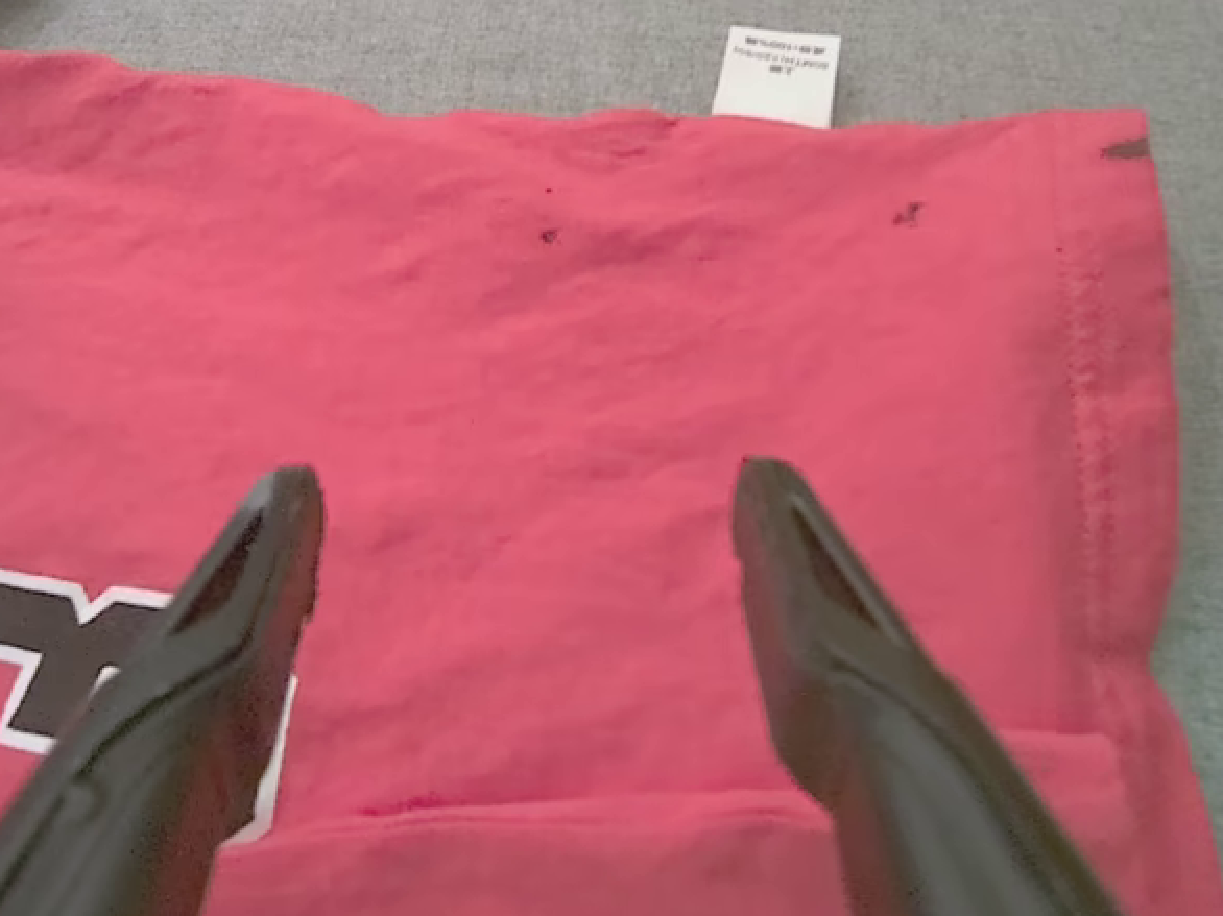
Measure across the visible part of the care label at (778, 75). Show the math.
Physical span ~ 2.6 cm
Opposite edges: (722, 68), (835, 83)
Apparent span = sqrt((835 - 722)**2 + (83 - 68)**2) = 114 px
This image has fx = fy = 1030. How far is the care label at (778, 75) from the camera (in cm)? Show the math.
Depth = focal length * physical span / apparent span = 1030 * 2.6 / 114 = 23.5 cm
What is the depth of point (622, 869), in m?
0.132
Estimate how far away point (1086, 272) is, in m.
0.178
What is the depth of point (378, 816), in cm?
14.3
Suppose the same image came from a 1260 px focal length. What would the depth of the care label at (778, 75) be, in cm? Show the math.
Depth = focal length * physical span / apparent span = 1260 * 2.6 / 114 = 28.7 cm
